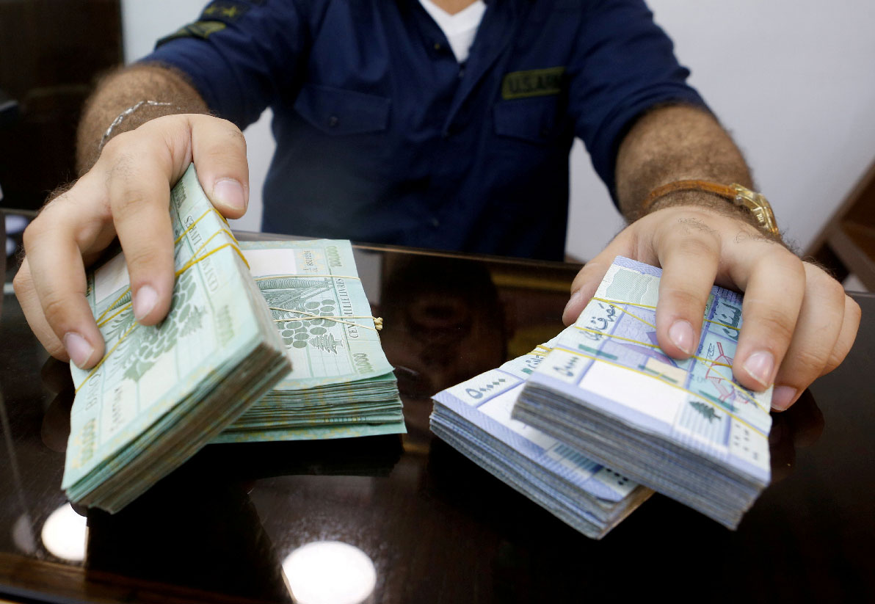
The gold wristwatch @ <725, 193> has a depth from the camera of 345 mm.
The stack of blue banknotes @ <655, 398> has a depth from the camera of 190 mm.
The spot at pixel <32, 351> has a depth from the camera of 259 mm.
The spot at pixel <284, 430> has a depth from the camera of 214 mm.
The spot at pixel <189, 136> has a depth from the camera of 259 mm.
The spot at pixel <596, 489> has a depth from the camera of 182 mm.
